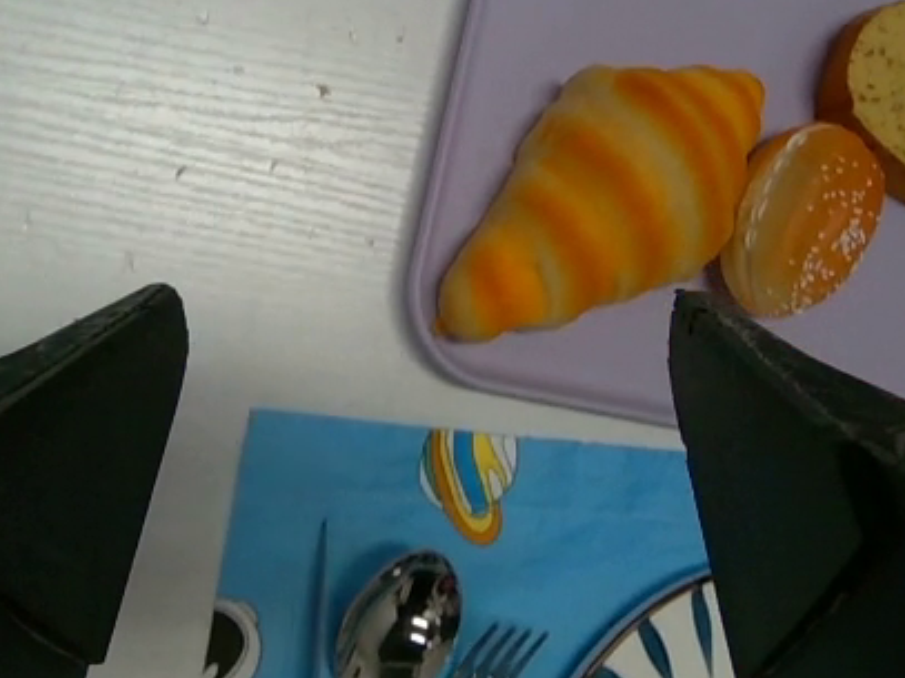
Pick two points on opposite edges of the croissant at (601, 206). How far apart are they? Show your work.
Actual span ≈ 7.9 cm
Edges: (515, 157), (704, 266)
Span in pixels = sqrt((704 - 515)^2 + (266 - 157)^2) = 218 px
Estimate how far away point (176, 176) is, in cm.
28.0
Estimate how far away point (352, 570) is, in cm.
29.2
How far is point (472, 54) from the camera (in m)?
0.319
